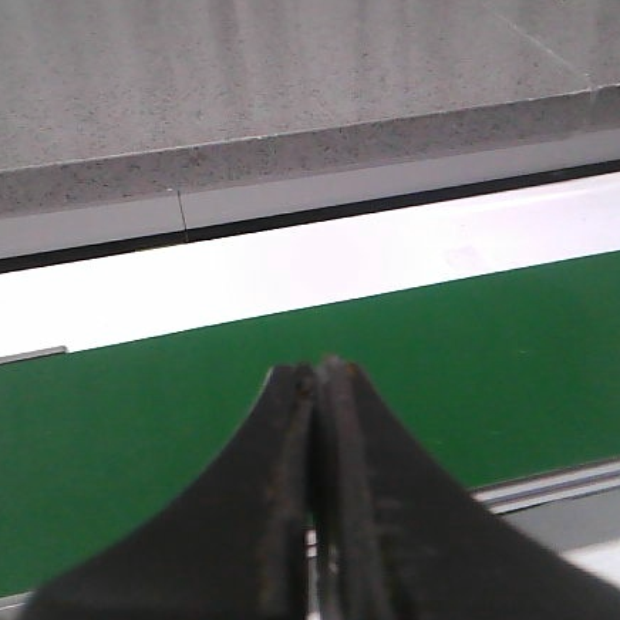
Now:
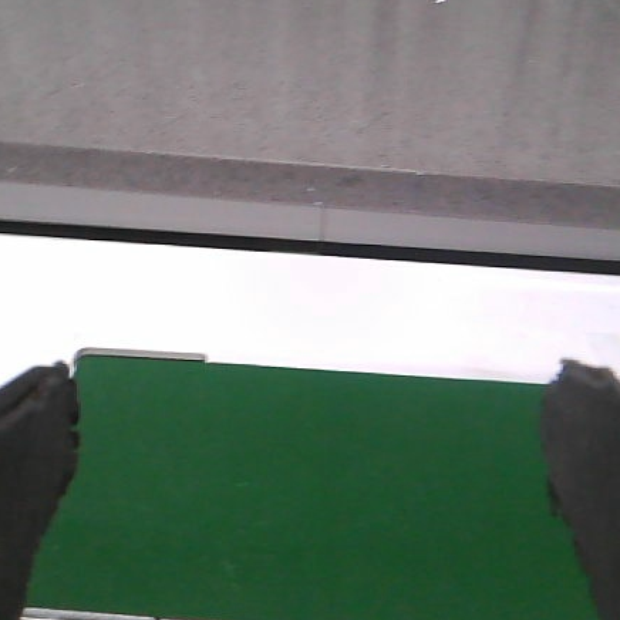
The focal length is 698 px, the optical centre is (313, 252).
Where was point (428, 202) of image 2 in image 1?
[276, 166]
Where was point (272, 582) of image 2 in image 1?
hidden
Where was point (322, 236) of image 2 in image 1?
[186, 224]
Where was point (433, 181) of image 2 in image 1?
[274, 144]
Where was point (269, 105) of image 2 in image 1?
[106, 108]
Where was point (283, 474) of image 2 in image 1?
[155, 429]
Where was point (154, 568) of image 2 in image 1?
[31, 542]
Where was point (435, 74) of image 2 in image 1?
[268, 51]
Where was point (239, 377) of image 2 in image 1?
[103, 356]
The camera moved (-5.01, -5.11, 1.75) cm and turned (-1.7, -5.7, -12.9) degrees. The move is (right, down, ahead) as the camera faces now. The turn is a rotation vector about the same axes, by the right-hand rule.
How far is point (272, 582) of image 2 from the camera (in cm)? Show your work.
Same point in image 1: hidden, so can't triangulate
Depth by eye ≈ 33.1 cm
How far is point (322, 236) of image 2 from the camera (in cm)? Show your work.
Same point in image 1: (186, 224)
Lens distortion: small
Corrected for the turn = (186, 224) rotated by (1.7, 5.7, 12.9) degrees = (268, 184)
Disparity in x = 268 - 322 = -54 px
Pixels from centre = 268 - 313 = -45 px
Depth = (focal length * move right - pixels from centre * move ahead) / disparity = (698 * (-5.01) - (-45) * 1.75) / (-54) = (-3496.98 - (-78.75)) / (-54) = -3418.23 / (-54) = 63.3 cm
